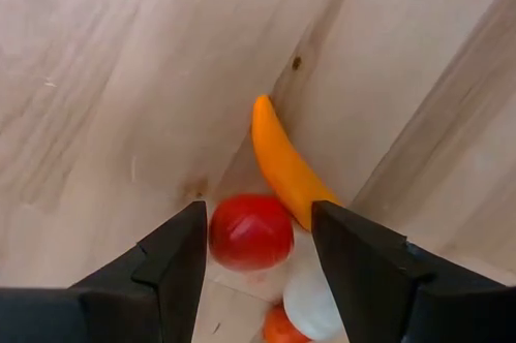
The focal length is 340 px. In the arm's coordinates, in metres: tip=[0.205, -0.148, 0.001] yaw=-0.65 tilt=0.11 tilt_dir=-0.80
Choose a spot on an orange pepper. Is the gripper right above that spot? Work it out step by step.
Orange pepper: at (286, 162)
Going straight down, the gripper lands at: (258, 218)
Error right in the image ≈ 0.009 m
Error up in the image ≈ 0.018 m
Image right, in the arm's axes = (cos(yaw), sin(yaw)) = (cos(-0.65), sin(-0.65)) = (0.796, -0.605)
Image up, in the arm's axes = (-sin(yaw), cos(yaw)) = (0.605, 0.796)
Move = error right × image right + error up × image up = 0.009 × (0.796, -0.605) + 0.018 × (0.605, 0.796) = (0.018, 0.009) m
New position = tip + move = (0.205, -0.148) + (0.018, 0.009) = (0.223, -0.139) m
Length of the move = √(0.018² + 0.009²) = 0.02012 m
Lined up (within 0.02 m)? 0.02012 ≥ 0.02, so no
